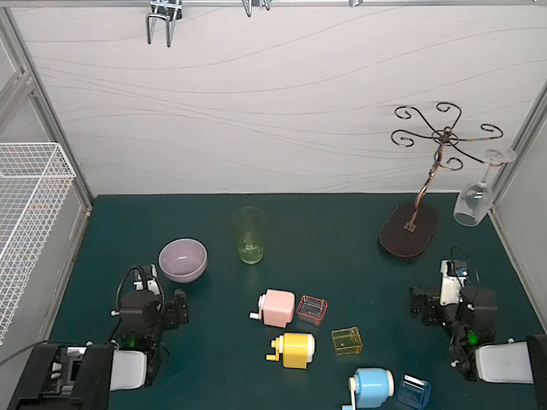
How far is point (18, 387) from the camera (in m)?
0.480
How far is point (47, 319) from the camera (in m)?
1.045
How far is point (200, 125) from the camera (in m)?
1.111
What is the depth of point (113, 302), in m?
0.728
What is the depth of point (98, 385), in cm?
48.3
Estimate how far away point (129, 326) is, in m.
0.737
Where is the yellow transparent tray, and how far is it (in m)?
(350, 339), 0.966 m
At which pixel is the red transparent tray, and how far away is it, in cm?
(313, 312), 99.5 cm
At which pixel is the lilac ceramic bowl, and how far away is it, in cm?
(184, 259), 104.7 cm
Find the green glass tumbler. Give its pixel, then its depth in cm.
(250, 232), 100.2 cm
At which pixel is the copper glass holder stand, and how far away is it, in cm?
(411, 227), 114.4 cm
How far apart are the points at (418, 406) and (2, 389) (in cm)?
84.4
